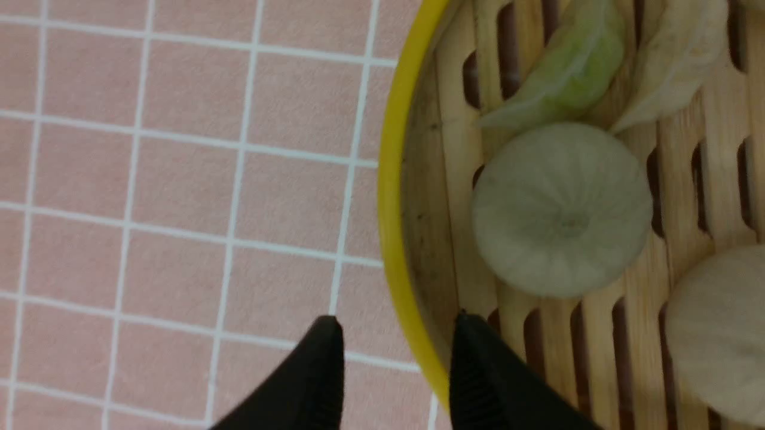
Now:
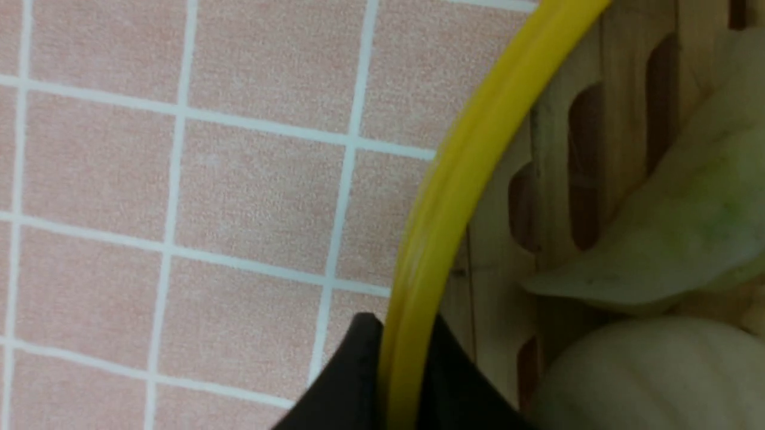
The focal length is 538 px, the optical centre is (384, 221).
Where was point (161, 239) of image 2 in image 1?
[238, 139]
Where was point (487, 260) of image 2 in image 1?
[456, 117]
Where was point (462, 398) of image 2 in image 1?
on the gripper
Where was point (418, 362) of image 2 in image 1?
on the gripper
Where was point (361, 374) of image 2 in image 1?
on the gripper
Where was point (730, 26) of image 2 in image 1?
out of view
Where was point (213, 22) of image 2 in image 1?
out of view
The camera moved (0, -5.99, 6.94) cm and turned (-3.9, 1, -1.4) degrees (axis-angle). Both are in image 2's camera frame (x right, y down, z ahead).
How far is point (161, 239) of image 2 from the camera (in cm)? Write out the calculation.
In image 1: (238, 139)
Lens distortion: small
Corrected for the turn = (238, 139) rotated by (3.9, -1, 1.4) degrees = (228, 97)
Disparity in y = 97 - 239 = -142 px
Pixels from centre = 97 - 221 = -124 px
Depth = (focal length × move down - pixels from centre × move ahead) / disparity = (538 × (-5.99) - (-124) × 6.94) / (-142) = (-3222.62 - (-860.56)) / (-142) = -2362.06 / (-142) = 16.6 cm
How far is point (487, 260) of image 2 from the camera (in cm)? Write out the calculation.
In image 1: (456, 117)
Lens distortion: small
Corrected for the turn = (456, 117) rotated by (3.9, -1, 1.4) degrees = (451, 80)
Disparity in y = 80 - 260 = -180 px
Pixels from centre = 80 - 221 = -141 px
Depth = (focal length × move down - pixels from centre × move ahead) / disparity = (538 × (-5.99) - (-141) × 6.94) / (-180) = (-3222.62 - (-978.54)) / (-180) = -2244.08 / (-180) = 12.5 cm
